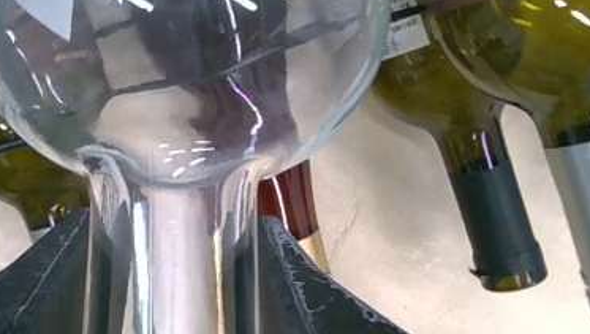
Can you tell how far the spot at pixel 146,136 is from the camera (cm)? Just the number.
12.0
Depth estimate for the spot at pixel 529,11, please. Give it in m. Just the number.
0.200
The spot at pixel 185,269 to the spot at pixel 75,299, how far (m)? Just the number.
0.020
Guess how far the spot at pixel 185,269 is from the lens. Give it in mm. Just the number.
118
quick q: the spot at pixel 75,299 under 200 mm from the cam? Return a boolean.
true
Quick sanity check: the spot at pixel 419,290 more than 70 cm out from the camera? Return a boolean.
false
